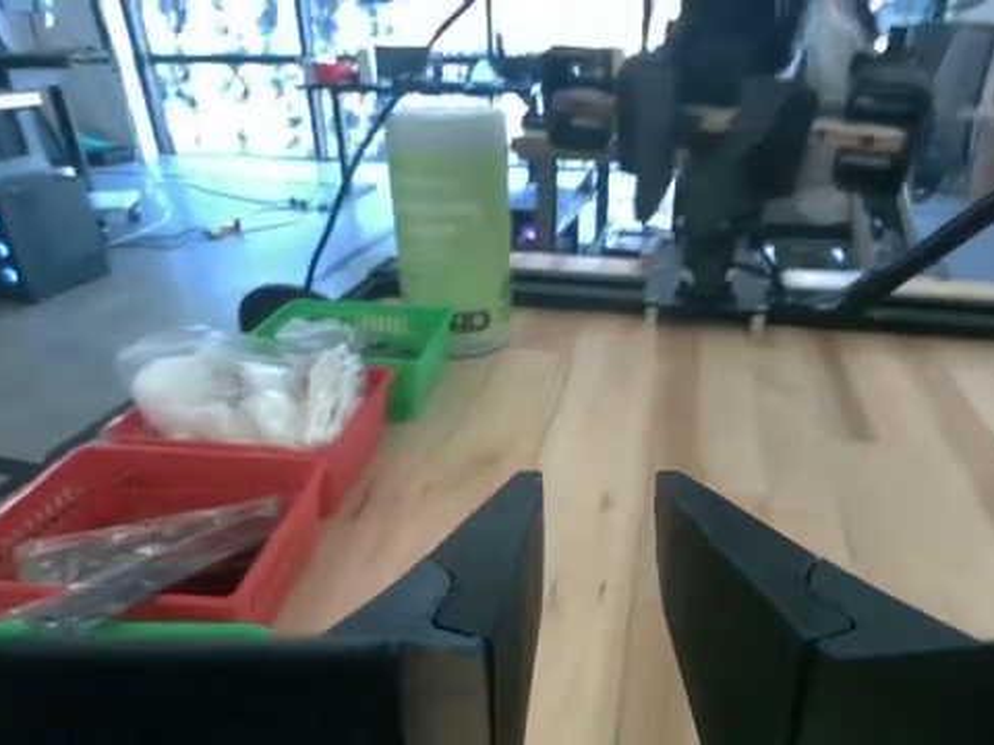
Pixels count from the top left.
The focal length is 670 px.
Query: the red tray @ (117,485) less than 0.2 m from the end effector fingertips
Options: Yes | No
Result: No
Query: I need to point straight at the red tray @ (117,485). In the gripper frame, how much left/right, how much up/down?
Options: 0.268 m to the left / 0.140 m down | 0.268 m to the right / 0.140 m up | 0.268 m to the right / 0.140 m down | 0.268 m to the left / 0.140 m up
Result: 0.268 m to the left / 0.140 m down
